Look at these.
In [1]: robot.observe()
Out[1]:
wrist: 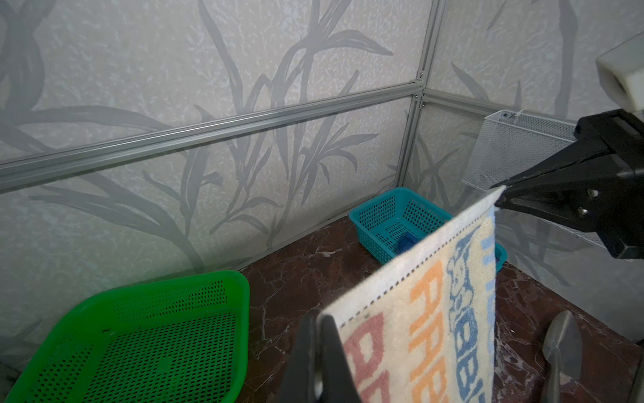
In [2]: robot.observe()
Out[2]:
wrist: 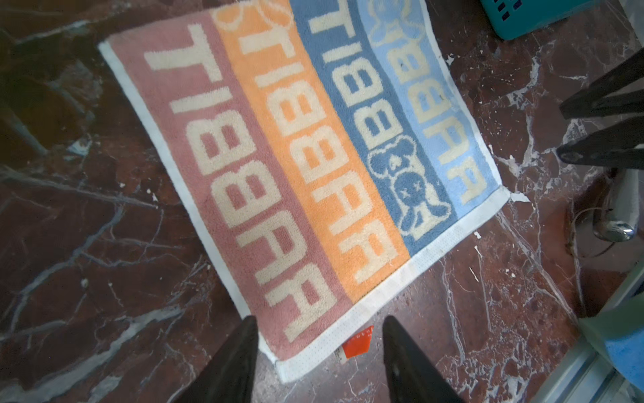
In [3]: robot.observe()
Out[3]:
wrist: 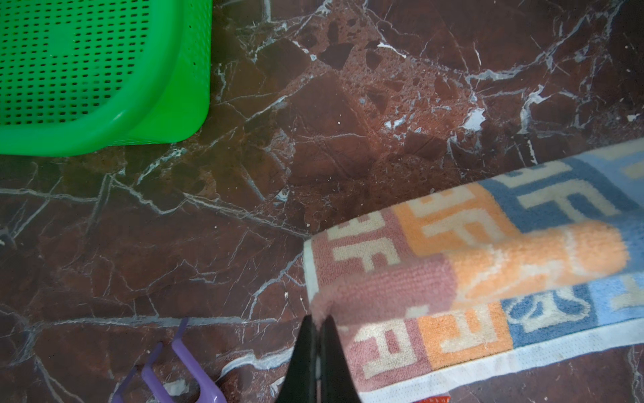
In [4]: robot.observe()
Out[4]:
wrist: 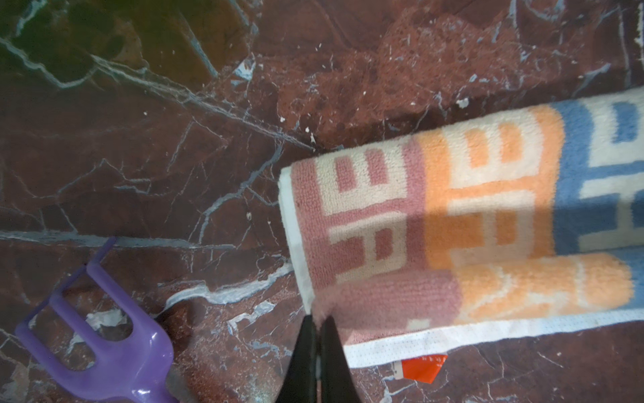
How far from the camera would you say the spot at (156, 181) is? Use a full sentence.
Seen from the camera, the spot at (156, 181) lies at a depth of 0.142 m.

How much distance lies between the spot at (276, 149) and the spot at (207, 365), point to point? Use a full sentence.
Measured in 3D, the distance from the spot at (276, 149) to the spot at (207, 365) is 0.148 m.

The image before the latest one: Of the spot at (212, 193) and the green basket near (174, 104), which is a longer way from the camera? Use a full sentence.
Between the spot at (212, 193) and the green basket near (174, 104), the greater distance from the camera belongs to the spot at (212, 193).

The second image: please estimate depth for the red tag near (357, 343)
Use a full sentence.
Along the camera's viewing axis, the red tag near (357, 343) is 0.173 m out.

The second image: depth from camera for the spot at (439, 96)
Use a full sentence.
The spot at (439, 96) lies at roughly 0.222 m from the camera.

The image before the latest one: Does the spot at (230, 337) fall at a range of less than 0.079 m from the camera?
No

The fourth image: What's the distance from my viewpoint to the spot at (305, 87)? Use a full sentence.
In camera coordinates, the spot at (305, 87) has a depth of 0.129 m.

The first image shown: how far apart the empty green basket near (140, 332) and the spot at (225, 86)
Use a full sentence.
A string stretched from the empty green basket near (140, 332) to the spot at (225, 86) would measure 0.559 m.

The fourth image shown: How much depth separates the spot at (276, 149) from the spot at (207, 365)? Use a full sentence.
Along the viewing axis, the spot at (207, 365) lies beyond the spot at (276, 149) by 0.023 m.

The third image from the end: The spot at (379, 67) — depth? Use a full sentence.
The estimated depth of the spot at (379, 67) from the camera is 0.210 m.

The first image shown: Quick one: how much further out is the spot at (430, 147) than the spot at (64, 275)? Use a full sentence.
From the camera, the spot at (430, 147) is more distant than the spot at (64, 275) by 0.379 m.

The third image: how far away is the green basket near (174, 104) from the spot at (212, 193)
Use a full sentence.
The real-world distance between the spot at (212, 193) and the green basket near (174, 104) is approximately 0.074 m.

